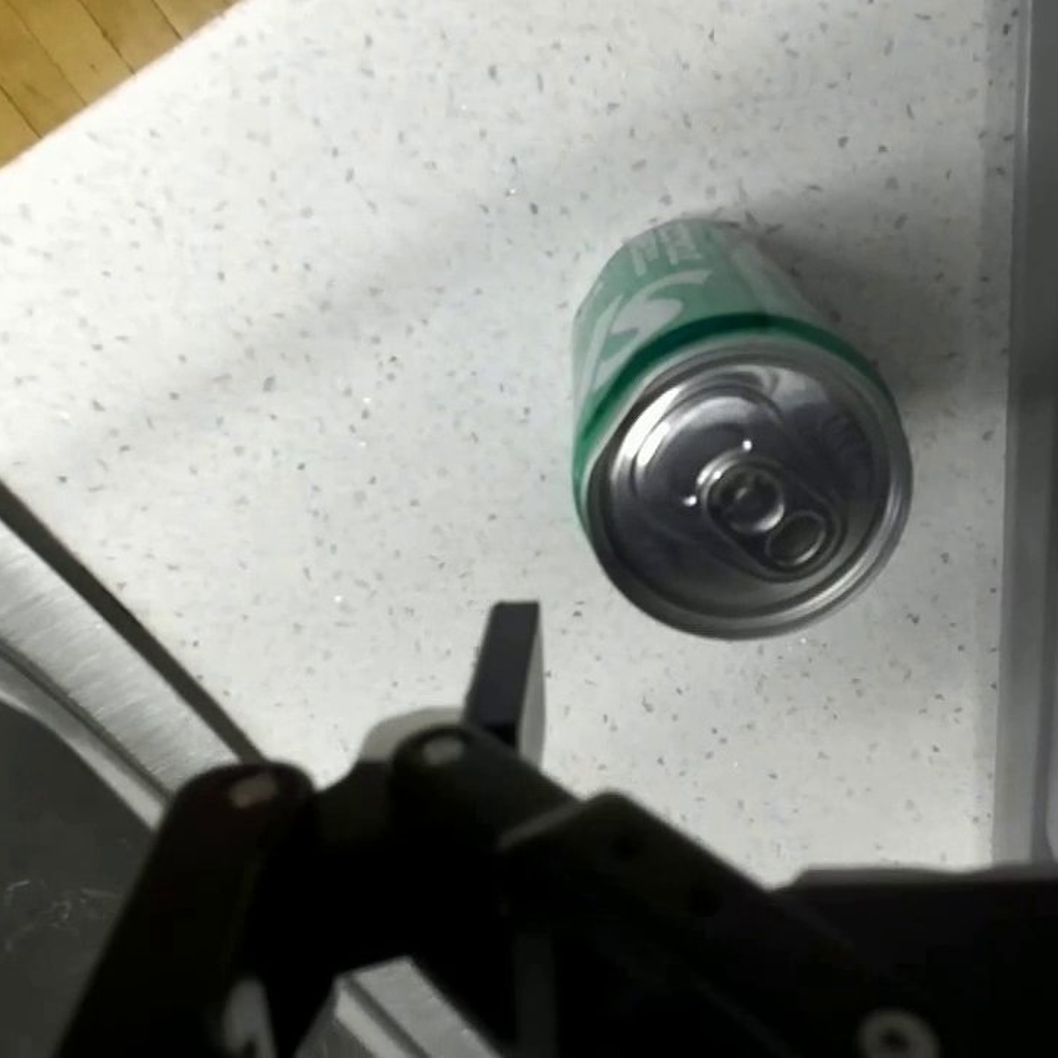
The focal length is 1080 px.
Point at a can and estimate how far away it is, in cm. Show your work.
Position in the image: (741, 443)
Endpoints: (597, 554), (834, 330)
Size in pixels = √((834 − 597)² + (554 − 330)²) = 326 px
Physical size ≈ 5.2 cm
Distance = focal length × physical size / size in pixels = 1080 × 5.2 / 326 = 17.2 cm
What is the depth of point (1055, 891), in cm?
9.6
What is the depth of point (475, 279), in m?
0.267
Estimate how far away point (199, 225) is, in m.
0.260
